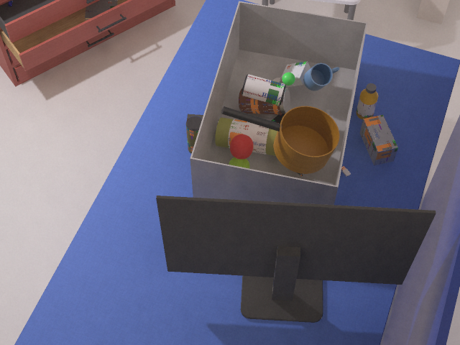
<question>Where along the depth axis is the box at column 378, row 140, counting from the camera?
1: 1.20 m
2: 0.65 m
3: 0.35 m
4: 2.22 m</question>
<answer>4</answer>
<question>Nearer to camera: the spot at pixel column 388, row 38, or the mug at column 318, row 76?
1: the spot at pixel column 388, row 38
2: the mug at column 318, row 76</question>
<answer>2</answer>
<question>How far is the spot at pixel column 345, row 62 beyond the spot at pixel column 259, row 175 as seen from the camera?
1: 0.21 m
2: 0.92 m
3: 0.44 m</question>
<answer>3</answer>
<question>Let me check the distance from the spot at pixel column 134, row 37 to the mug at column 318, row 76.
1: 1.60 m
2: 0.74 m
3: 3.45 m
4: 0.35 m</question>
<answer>1</answer>
